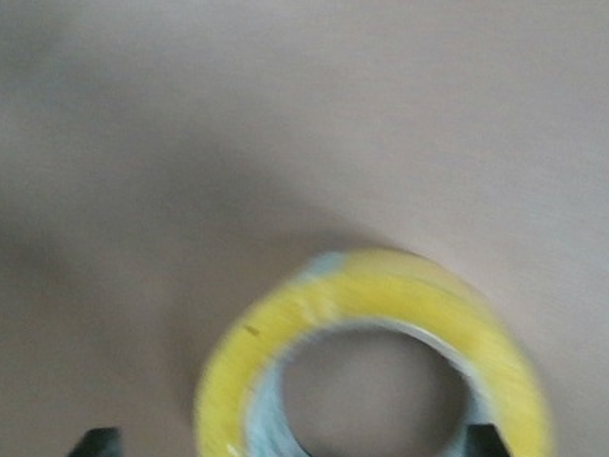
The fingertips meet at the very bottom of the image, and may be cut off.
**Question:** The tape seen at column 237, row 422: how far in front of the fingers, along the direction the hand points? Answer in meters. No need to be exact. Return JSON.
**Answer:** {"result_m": 0.04}

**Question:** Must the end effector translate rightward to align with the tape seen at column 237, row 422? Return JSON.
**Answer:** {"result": false}

